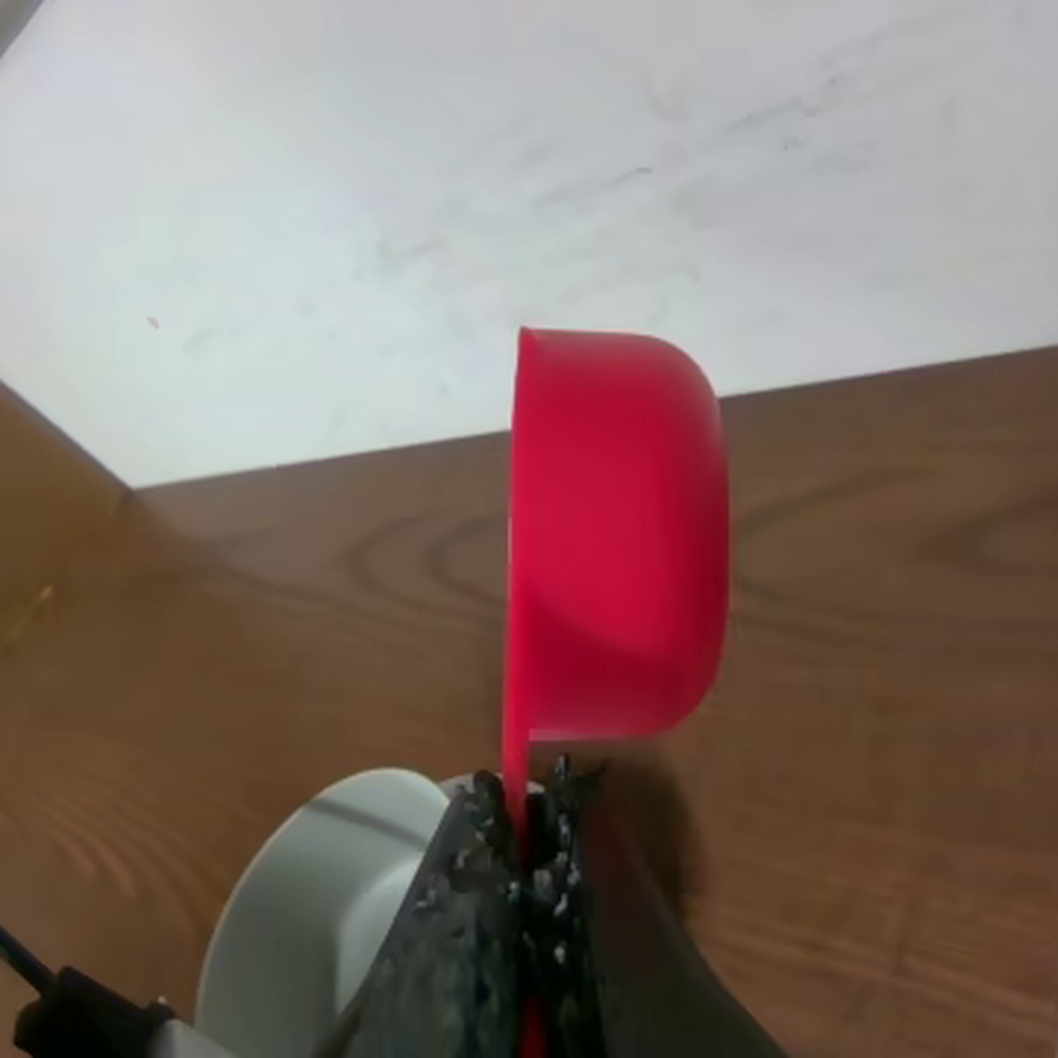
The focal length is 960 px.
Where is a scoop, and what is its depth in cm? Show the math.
Pixel: (618, 454)
Edges: (511, 559), (728, 566)
Size in pixels = sqrt((728 - 511)^2 + (566 - 559)^2) = 217 px
Real size ≈ 2.1 cm
Depth = focal length * real size / size in pixels = 960 * 2.1 / 217 = 9.3 cm
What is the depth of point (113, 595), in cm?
87.9
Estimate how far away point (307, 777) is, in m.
0.523
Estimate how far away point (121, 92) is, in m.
0.534
